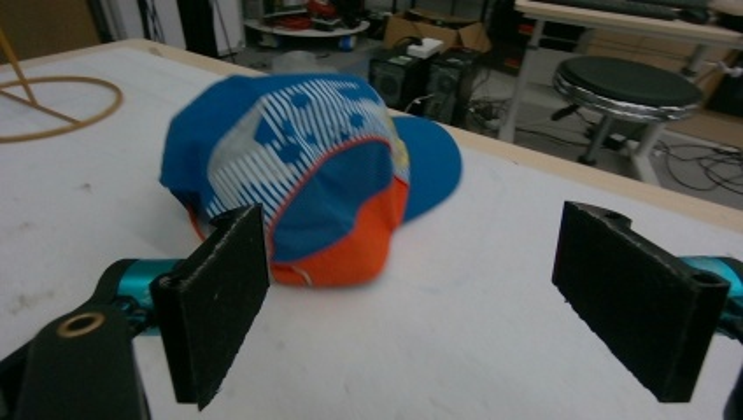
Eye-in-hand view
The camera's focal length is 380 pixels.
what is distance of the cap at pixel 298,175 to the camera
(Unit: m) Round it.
0.20 m

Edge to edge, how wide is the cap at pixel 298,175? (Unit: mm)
166 mm

